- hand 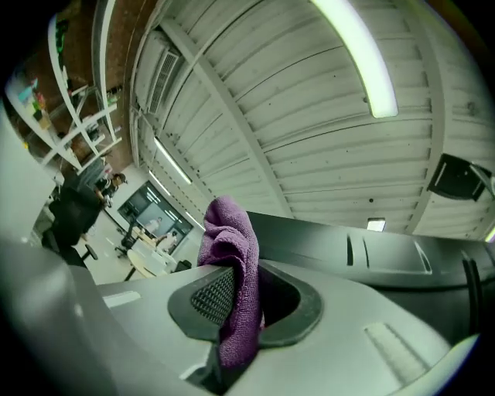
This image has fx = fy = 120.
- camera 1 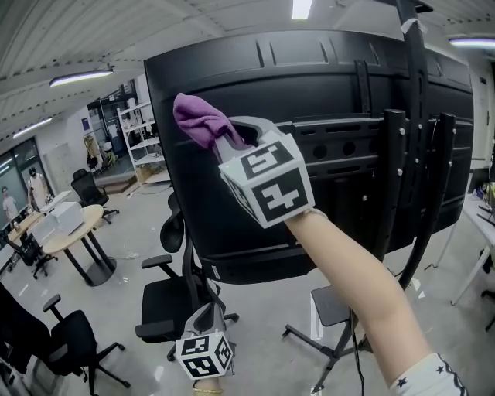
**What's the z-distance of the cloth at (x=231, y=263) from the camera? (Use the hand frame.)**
0.09 m

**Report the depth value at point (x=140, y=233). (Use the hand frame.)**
2.88 m

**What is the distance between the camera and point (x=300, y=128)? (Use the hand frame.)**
1.05 m

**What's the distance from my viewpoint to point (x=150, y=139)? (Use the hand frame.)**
2.65 m

